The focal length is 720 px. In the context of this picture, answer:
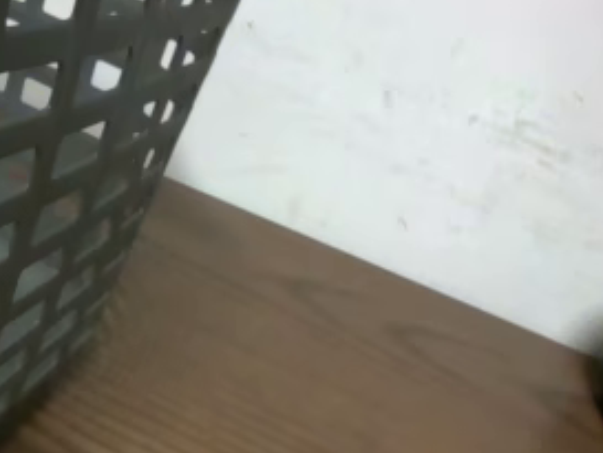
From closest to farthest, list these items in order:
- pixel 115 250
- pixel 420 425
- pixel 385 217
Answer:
1. pixel 115 250
2. pixel 420 425
3. pixel 385 217

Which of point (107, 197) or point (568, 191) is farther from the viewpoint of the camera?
point (568, 191)

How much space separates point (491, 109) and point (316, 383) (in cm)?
26.3

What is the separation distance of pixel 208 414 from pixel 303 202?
0.283m

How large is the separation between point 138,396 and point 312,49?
325mm

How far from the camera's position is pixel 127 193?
10.35 inches

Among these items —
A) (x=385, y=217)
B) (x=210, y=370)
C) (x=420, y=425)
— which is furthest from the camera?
(x=385, y=217)

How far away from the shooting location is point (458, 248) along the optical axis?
24.28 inches

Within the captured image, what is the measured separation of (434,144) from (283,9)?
15.7 centimetres

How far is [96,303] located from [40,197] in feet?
0.392

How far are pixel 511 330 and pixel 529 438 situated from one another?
0.485 ft

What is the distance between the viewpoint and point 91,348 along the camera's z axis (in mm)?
382

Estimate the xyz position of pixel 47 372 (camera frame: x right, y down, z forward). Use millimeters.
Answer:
(-108, 62, 291)

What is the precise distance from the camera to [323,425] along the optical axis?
406 mm

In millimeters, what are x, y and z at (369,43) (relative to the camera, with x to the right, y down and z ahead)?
(49, -138, 571)

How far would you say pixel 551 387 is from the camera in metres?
0.550

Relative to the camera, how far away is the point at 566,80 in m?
0.559

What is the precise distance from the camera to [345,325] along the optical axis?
0.516 metres

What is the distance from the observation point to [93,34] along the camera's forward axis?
0.178 meters

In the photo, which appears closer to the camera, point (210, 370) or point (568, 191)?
point (210, 370)

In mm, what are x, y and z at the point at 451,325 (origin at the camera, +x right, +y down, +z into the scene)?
(116, 80, 581)

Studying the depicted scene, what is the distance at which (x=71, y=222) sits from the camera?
0.226 m
